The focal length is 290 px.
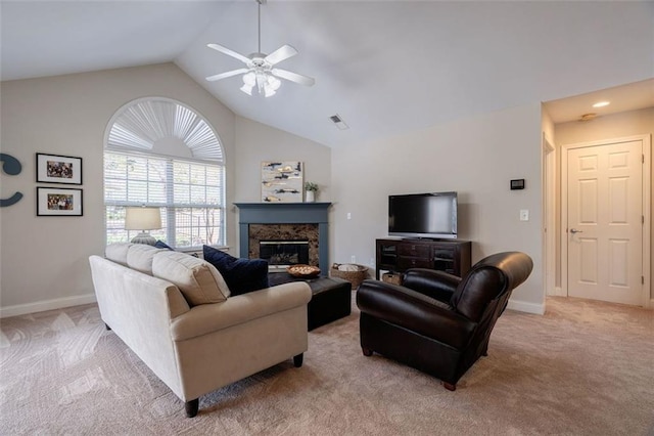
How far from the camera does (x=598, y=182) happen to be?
145 inches

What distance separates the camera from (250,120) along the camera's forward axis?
524 centimetres

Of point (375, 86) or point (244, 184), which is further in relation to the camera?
point (244, 184)

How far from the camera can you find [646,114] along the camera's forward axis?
3.38 meters

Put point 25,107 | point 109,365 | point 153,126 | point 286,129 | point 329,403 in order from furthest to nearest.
point 286,129
point 153,126
point 25,107
point 109,365
point 329,403

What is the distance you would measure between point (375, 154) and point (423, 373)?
339cm

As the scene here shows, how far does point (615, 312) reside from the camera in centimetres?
324

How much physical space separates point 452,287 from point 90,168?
4362 millimetres

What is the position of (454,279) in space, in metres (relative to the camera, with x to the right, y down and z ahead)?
(1.02, 0.50, 2.35)

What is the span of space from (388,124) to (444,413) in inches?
140

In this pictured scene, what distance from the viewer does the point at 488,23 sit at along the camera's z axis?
247cm

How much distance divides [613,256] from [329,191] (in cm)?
396

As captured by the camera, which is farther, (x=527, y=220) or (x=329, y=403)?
(x=527, y=220)

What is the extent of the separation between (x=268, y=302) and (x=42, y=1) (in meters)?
2.86

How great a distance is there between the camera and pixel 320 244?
5.23 meters

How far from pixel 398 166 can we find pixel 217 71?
295 centimetres

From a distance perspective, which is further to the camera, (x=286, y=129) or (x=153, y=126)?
(x=286, y=129)

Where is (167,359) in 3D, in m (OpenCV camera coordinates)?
(-0.87, 0.77, 1.60)

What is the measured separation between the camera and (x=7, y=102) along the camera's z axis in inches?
124

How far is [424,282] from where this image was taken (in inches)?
96.3

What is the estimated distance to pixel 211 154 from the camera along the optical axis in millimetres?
4949

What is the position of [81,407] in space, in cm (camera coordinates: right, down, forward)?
(-141, 108, 167)

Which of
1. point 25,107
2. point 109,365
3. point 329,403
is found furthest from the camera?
point 25,107
